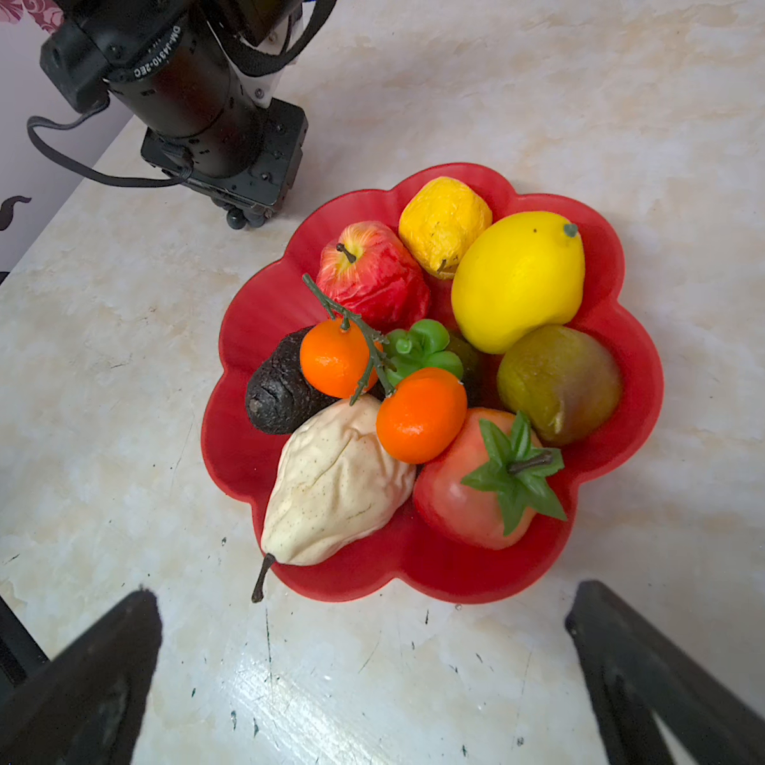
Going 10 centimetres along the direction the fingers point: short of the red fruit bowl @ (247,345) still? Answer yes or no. Yes.
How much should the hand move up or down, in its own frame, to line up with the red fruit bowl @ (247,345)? Down 3.2 centimetres.
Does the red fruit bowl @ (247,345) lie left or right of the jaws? Left.
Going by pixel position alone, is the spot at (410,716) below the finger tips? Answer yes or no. Yes.
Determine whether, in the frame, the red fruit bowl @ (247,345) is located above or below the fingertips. Above.
